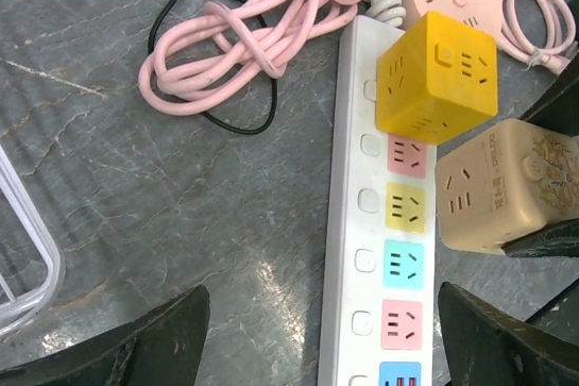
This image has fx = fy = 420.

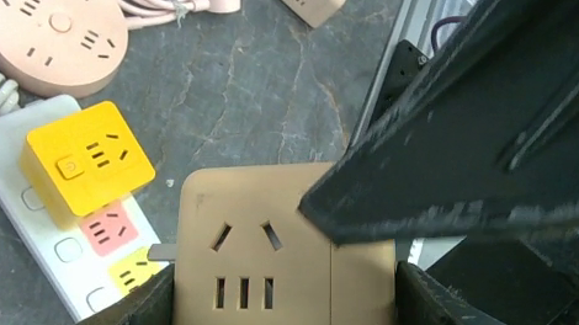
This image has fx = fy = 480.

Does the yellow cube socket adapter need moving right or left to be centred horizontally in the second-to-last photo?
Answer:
Left.
